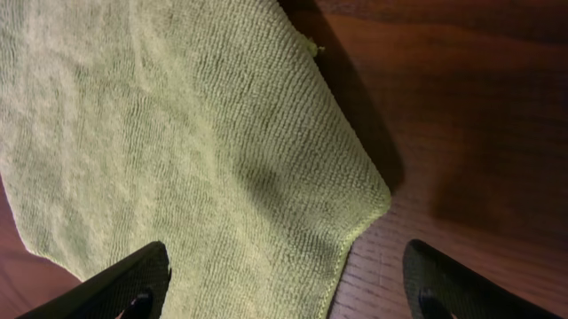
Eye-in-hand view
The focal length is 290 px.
**what in-plane offset gets the end effector aligned with the green cloth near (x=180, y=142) in the wrist cam view
[a] right 2.1 in, up 0.6 in
[b] left 2.1 in, up 0.6 in**
b

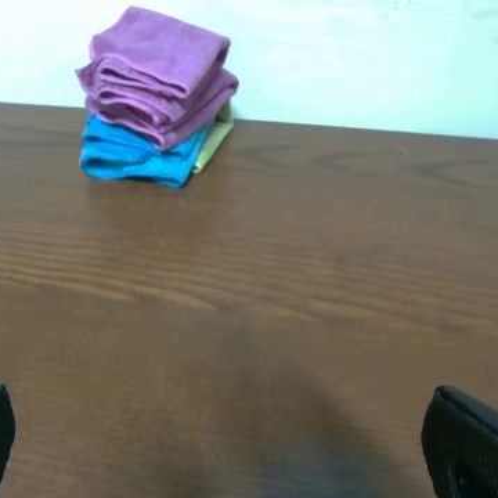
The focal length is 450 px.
**what in-plane offset gets the end effector aligned with the purple cloth near (x=158, y=82) in the wrist cam view
[a] left 2.0 in, down 1.2 in
[b] right 2.0 in, down 1.2 in
[c] left 2.0 in, up 1.2 in
[d] right 2.0 in, up 1.2 in**
c

